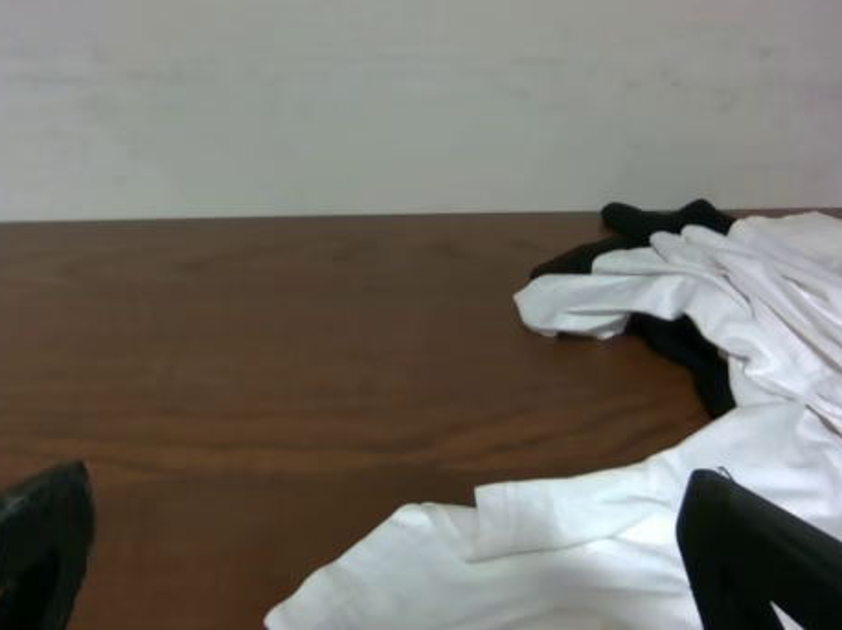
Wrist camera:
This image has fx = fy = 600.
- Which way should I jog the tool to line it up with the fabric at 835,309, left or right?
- Right.
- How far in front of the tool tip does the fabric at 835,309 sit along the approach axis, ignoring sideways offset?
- Approx. 259 mm.
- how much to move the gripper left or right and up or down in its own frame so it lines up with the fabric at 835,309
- 276 mm right, then 88 mm down.
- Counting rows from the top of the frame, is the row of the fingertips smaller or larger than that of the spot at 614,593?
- Smaller.
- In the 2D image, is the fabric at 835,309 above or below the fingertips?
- Above.
